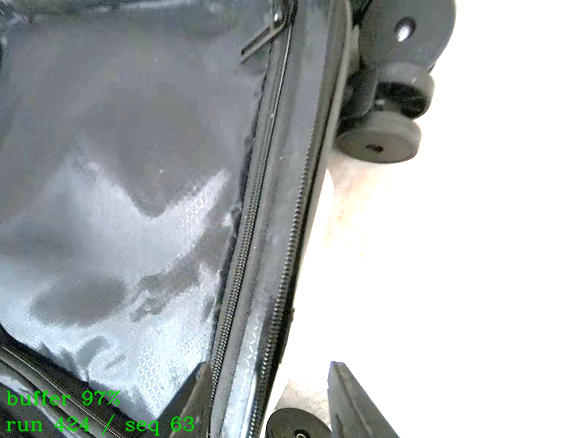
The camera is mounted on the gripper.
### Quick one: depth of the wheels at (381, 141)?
0.178 m

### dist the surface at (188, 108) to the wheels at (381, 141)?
0.128 m

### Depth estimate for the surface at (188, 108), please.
0.141 m

